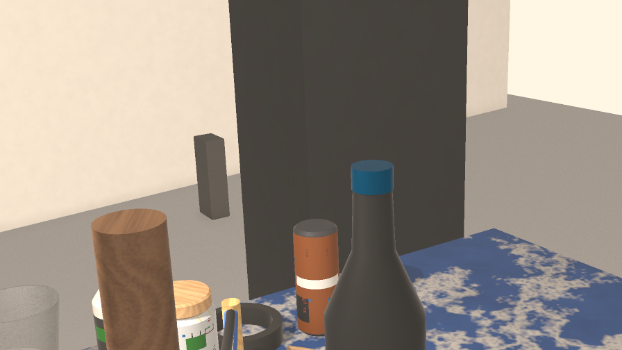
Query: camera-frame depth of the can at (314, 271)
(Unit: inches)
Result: ~35.3 inches
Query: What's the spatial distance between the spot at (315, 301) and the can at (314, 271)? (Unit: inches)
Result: ~1.5 inches
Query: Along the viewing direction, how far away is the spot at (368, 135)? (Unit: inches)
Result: ~78.3 inches
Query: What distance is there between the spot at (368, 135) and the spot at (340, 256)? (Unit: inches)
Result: ~12.9 inches
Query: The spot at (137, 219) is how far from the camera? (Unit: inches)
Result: ~9.4 inches
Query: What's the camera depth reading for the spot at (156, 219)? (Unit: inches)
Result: ~9.4 inches
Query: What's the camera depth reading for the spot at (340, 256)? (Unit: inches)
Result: ~79.9 inches
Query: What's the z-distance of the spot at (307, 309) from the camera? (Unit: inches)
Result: ~36.0 inches
